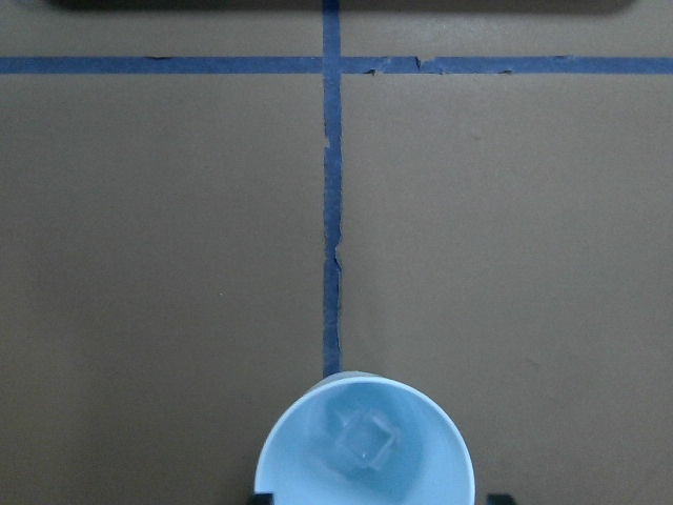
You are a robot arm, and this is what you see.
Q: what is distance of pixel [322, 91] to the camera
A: 26.7cm.
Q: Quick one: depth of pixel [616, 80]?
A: 27.2cm.
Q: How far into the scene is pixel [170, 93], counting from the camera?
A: 26.5cm.
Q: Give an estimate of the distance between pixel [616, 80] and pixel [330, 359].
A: 22.2cm.
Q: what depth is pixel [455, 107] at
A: 26.8cm.
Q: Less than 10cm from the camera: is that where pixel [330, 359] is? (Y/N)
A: N.
